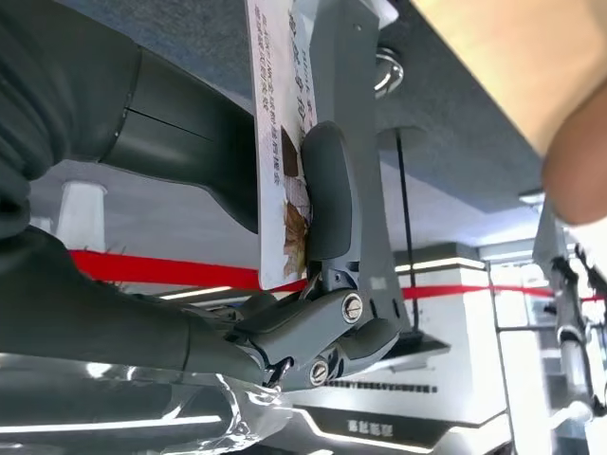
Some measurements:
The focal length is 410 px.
Not the pixel distance, the real one: how far is the surface at column 315, row 38 from the surface at column 402, row 393? Roughly is fine. Reply in plain English.
=> Close to 530 cm.
More than 1000 cm between the camera and the surface at column 433, row 368? Answer yes or no.
=> no
Of the surface at column 465, row 385 and the surface at column 298, row 424, is the latter farther from the camera? Answer yes or no.
=> yes
